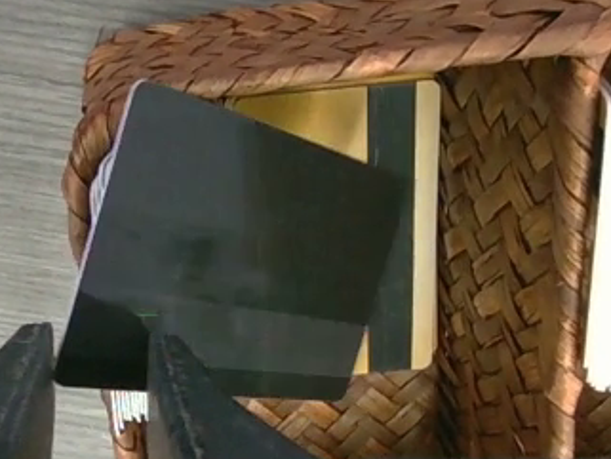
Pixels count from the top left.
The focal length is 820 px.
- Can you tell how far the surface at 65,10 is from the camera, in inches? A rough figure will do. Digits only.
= 8
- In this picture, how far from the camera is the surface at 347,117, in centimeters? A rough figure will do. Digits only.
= 22
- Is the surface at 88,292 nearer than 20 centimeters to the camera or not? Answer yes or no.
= Yes
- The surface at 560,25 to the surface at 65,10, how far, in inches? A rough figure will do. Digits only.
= 5
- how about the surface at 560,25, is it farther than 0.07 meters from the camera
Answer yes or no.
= Yes
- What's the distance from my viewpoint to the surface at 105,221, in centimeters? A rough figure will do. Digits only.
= 14
